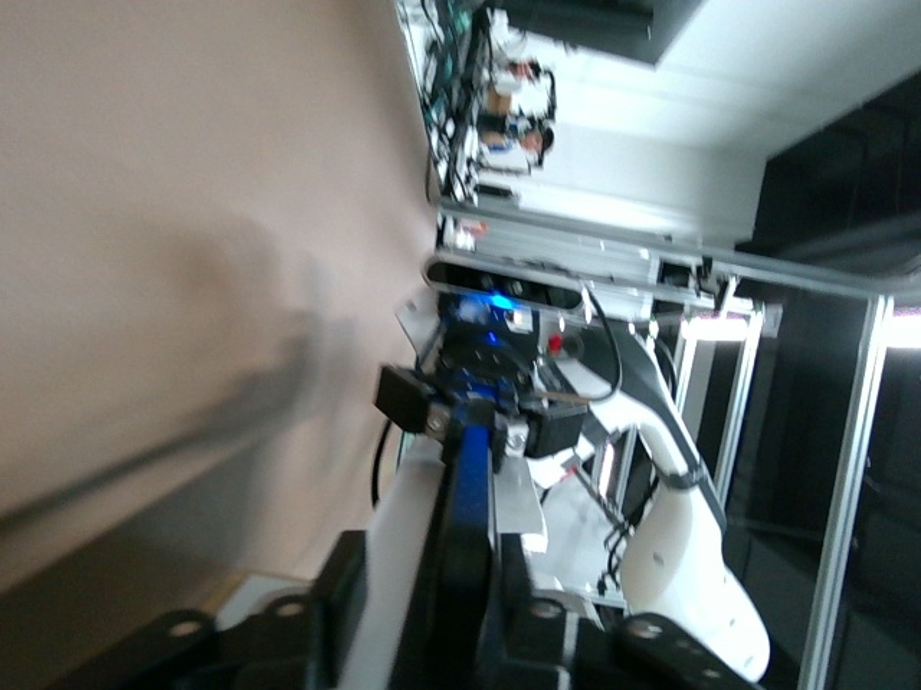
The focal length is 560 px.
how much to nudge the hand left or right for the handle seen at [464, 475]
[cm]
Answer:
1.0 cm right
